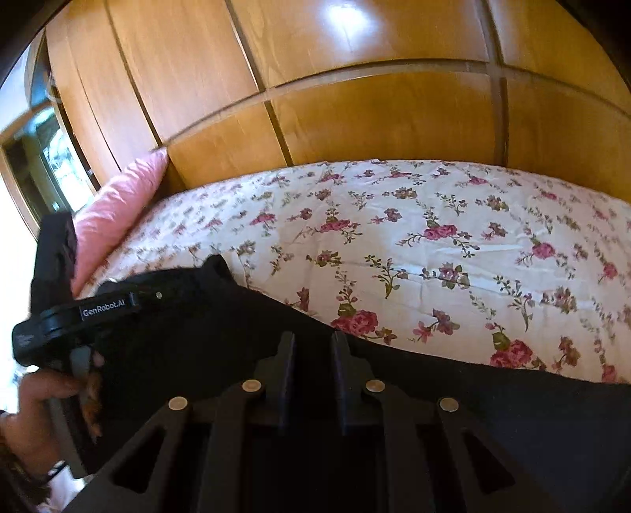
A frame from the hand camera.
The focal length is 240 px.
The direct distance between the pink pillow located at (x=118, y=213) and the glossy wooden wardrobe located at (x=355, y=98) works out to 567 mm.
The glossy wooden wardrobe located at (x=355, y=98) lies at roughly 296 mm from the camera.
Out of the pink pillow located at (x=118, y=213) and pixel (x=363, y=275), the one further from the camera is the pink pillow located at (x=118, y=213).
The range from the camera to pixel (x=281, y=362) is 90 mm.
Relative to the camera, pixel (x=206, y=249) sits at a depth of 270 mm.
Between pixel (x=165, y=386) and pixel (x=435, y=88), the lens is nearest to pixel (x=165, y=386).
